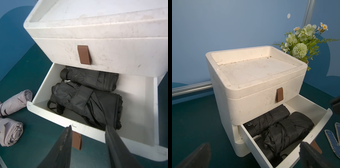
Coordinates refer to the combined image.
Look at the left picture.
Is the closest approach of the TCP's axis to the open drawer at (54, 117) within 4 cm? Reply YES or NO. NO
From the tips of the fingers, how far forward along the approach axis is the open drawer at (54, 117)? approx. 7.0 cm
